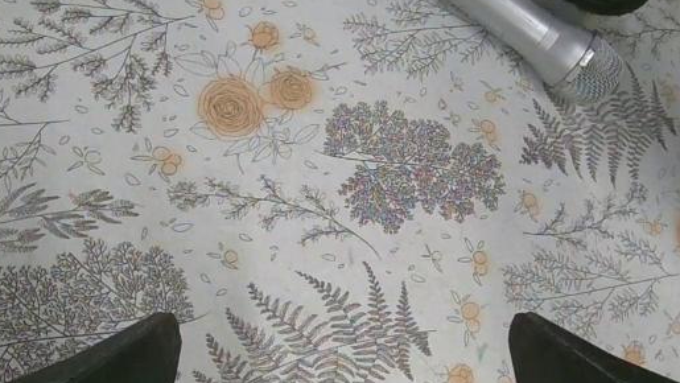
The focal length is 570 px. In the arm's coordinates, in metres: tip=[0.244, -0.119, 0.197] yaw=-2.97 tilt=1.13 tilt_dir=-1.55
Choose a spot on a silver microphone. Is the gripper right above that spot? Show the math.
Silver microphone: pixel (577, 62)
Going straight down, the gripper lands at: (249, 351)
Offset right in the image ≈ 0.209 m
Offset up in the image ≈ 0.198 m
Image right, in the arm's axes = (cos(yaw), sin(yaw)) = (cos(-2.97), sin(-2.97)) = (-0.985, -0.171)
Image up, in the arm's axes = (-sin(yaw), cos(yaw)) = (0.171, -0.985)
Move = offset right × image right + offset up × image up = 0.209 × (-0.985, -0.171) + 0.198 × (0.171, -0.985) = (-0.172, -0.231) m
Target = tip + move = (0.244, -0.119) + (-0.172, -0.231) = (0.072, -0.350) m
Distance to move = √((-0.172)² + (-0.231)²) = 0.288 m
Lined up (within 0.02 m)? 0.288 ≥ 0.02, so no
